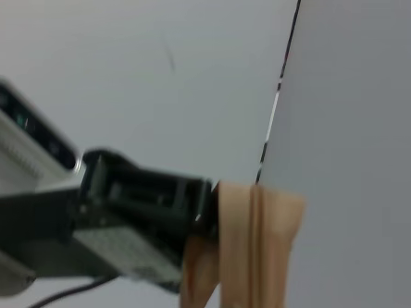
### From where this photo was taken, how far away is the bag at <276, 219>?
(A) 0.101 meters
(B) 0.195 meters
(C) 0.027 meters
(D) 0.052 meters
B

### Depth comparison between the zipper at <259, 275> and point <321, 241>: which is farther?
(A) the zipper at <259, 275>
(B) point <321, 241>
B

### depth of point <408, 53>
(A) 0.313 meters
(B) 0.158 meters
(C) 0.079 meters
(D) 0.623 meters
D

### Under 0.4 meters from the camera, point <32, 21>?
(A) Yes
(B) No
B

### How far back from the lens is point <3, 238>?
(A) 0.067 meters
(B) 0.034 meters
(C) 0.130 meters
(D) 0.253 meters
D

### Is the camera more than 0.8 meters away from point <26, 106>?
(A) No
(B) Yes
A

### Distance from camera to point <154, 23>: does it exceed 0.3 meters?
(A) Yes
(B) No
A

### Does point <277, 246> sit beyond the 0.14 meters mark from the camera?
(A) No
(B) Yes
B

